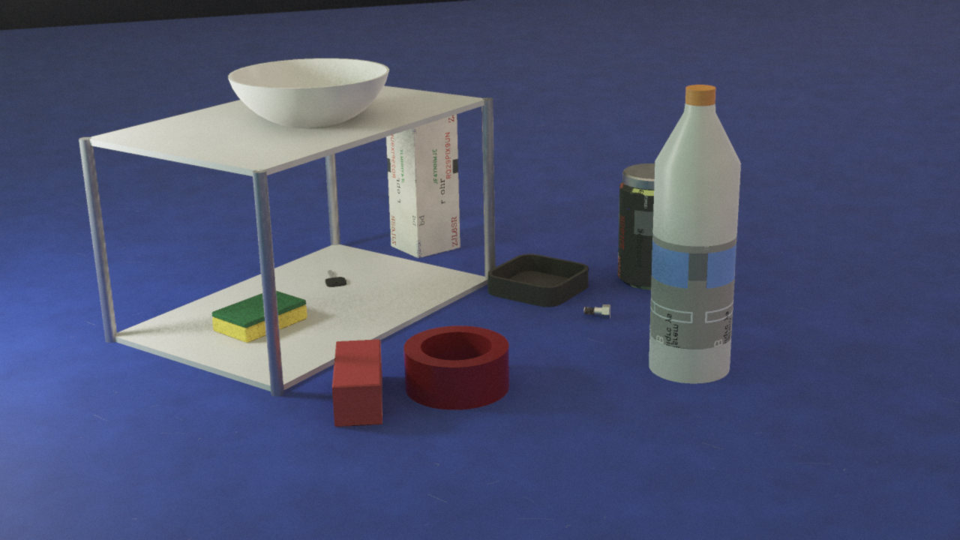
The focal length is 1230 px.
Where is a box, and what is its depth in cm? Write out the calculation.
Location: (424, 188)
Endpoints: (388, 188), (457, 185)
Span in the image = sqrt((457 - 388)^2 + (188 - 185)^2) = 69 px
Physical span: about 9.7 cm
Distance = focal length * physical span / span in the image = 1230 * 9.7 / 69 = 172.9 cm
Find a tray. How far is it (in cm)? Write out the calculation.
Location: (538, 280)
Endpoints: (489, 270), (584, 289)
Span in the image = sqrt((584 - 489)^2 + (289 - 270)^2) = 97 px
Physical span: about 12.6 cm
Distance = focal length * physical span / span in the image = 1230 * 12.6 / 97 = 159.8 cm
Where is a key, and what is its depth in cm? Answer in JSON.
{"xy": [334, 280], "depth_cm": 160.9}
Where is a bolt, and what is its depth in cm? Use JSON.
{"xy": [599, 311], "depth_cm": 149.3}
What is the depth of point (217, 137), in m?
1.370
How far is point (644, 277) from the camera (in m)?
1.576
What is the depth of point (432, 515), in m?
1.074
